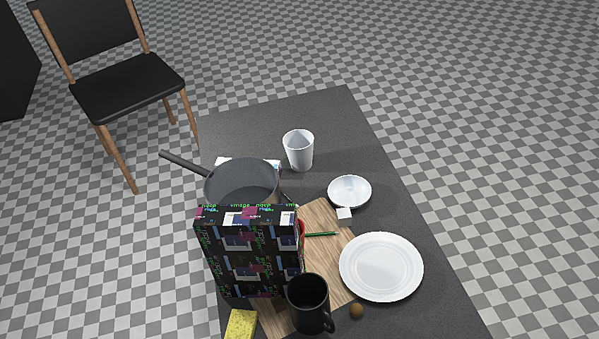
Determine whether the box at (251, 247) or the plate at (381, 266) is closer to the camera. box
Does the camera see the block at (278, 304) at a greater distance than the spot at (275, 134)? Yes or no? No
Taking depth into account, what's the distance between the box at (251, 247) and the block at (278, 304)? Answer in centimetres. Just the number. 18
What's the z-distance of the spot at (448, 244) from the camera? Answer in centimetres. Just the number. 185
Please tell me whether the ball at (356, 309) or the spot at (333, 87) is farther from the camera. spot at (333, 87)
